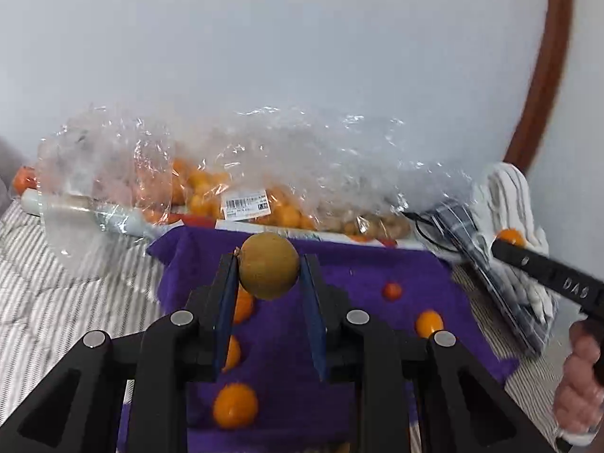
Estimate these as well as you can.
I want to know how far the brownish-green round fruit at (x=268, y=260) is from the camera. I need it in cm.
11.1 centimeters

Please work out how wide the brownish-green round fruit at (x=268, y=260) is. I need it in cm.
2.4 centimeters

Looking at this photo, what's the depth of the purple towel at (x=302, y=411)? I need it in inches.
7.1 inches

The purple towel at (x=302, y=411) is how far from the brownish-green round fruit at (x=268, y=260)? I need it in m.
0.167 meters

